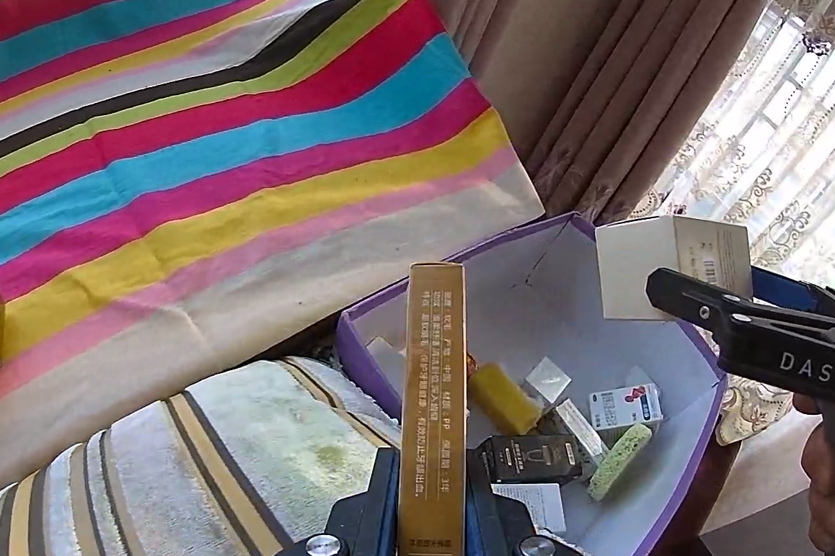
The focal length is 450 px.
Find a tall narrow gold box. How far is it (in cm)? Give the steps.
Pixel: (433, 402)
Edges: (402, 414), (466, 415)
Size in pixels = sqrt((466 - 402)**2 + (415 - 414)**2) = 64 px
Real size ~ 1.5 cm
Distance = focal length * real size / size in pixels = 450 * 1.5 / 64 = 10.5 cm
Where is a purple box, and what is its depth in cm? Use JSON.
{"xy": [684, 436], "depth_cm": 36.0}
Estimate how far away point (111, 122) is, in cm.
31.1
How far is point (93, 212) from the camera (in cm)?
24.9
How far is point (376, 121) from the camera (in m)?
0.422
